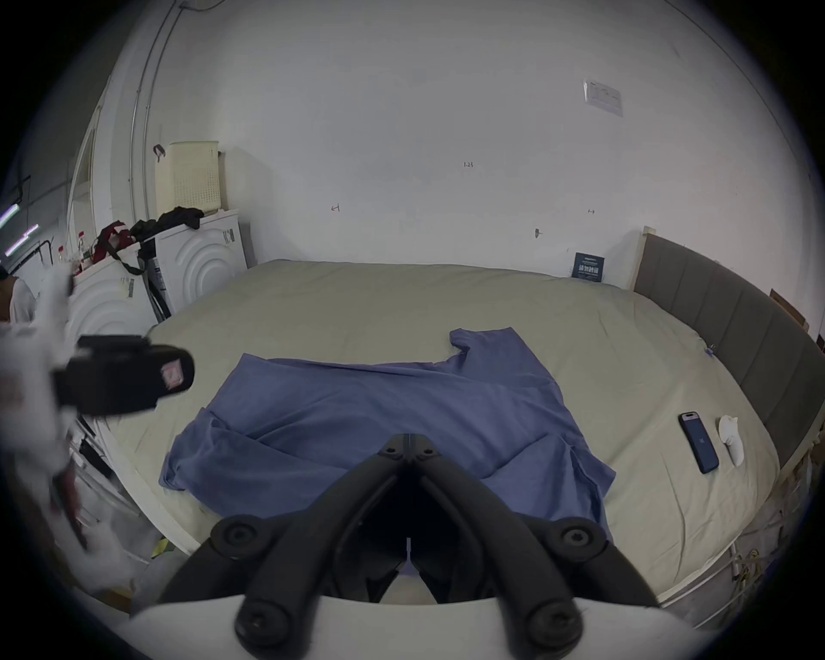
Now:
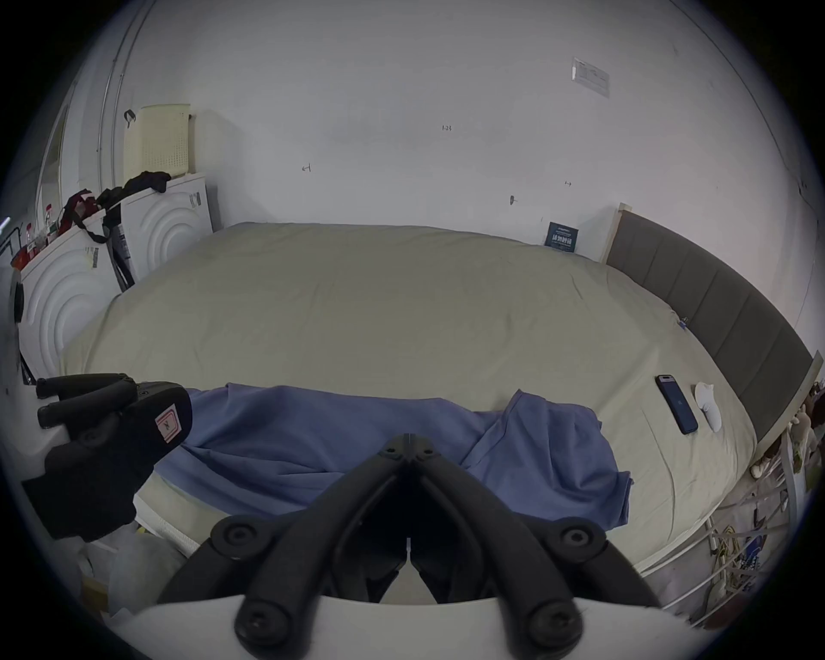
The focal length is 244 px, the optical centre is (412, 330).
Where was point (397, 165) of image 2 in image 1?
[423, 204]
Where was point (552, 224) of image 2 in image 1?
[578, 255]
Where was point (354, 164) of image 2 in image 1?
[381, 204]
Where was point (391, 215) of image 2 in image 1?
[420, 254]
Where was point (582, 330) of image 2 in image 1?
[606, 372]
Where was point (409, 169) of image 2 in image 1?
[435, 208]
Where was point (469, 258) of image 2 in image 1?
[495, 299]
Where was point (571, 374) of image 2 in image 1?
[591, 421]
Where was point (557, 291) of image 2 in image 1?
[583, 330]
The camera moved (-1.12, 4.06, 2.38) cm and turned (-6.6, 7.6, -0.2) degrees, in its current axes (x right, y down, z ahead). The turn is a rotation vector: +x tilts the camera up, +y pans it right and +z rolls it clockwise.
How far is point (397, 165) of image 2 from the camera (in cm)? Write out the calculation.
In image 1: (423, 204)
Lens distortion: too large to triangulate
Depth by eye ≈ 92.0 cm
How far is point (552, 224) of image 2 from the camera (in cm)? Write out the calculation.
In image 1: (578, 255)
Lens distortion: too large to triangulate
Depth by eye ≈ 100.8 cm
